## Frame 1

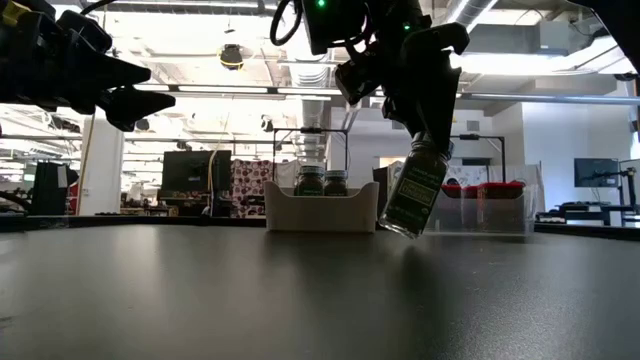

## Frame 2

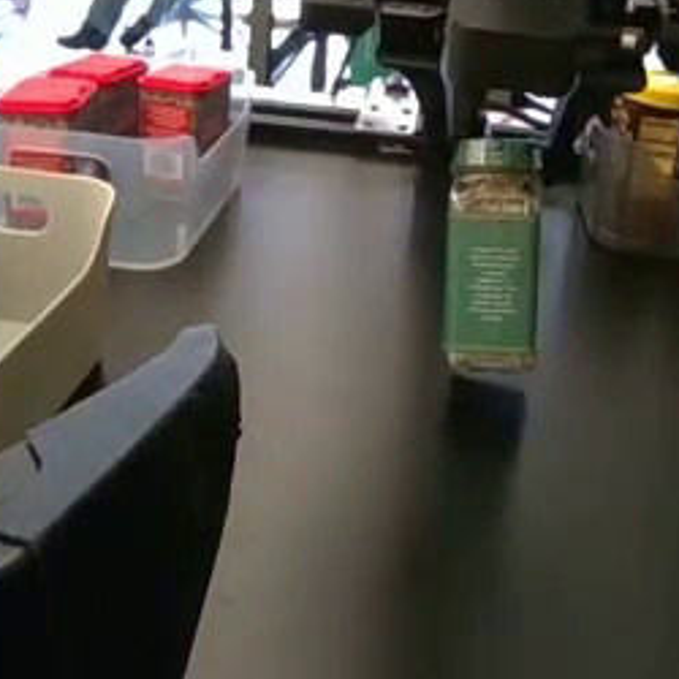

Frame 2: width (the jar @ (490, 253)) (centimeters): 4.0
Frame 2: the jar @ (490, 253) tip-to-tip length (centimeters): 10.4
